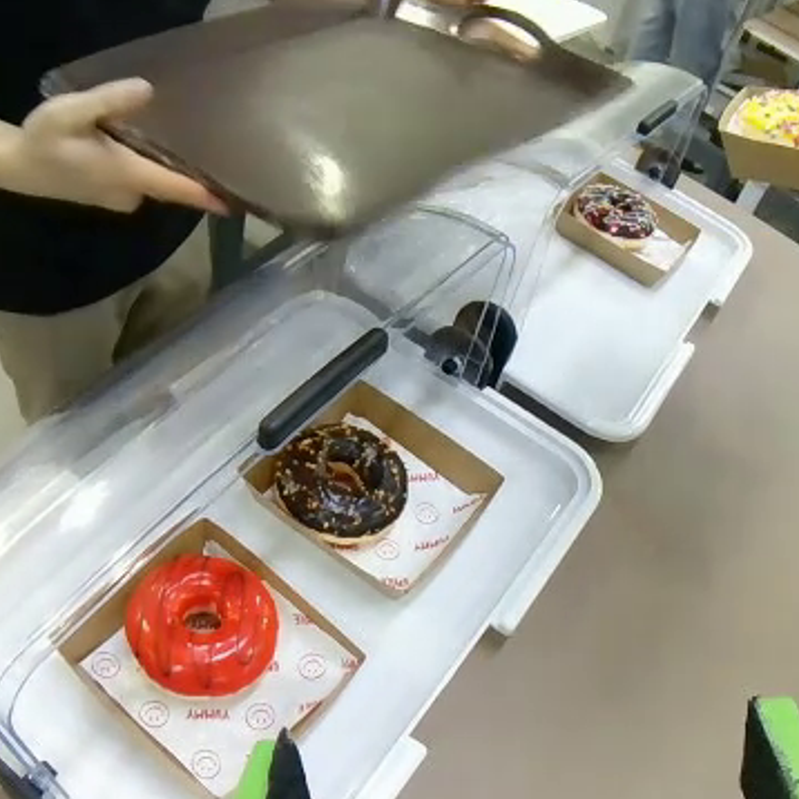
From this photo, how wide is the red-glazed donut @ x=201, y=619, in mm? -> about 95 mm
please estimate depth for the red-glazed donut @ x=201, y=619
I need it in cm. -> about 50.0 cm
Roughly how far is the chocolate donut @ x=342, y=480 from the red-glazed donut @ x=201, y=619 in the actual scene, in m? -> about 0.151 m
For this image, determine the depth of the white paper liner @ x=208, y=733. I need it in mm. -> about 458 mm
